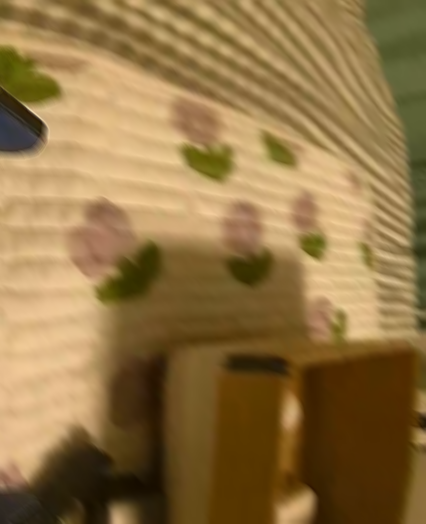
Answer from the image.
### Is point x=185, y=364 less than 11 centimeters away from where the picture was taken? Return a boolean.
false

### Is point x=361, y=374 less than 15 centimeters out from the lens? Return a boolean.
false

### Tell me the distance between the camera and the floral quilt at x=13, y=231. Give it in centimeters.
17.5

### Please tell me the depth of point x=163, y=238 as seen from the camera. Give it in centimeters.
24.7

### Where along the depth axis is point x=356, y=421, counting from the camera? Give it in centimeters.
32.6

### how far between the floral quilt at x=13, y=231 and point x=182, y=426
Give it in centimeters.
14.0

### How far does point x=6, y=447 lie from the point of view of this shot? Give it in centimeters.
16.9

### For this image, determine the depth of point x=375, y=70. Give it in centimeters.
58.5

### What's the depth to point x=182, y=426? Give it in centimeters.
21.6

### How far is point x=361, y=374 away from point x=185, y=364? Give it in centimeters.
18.2

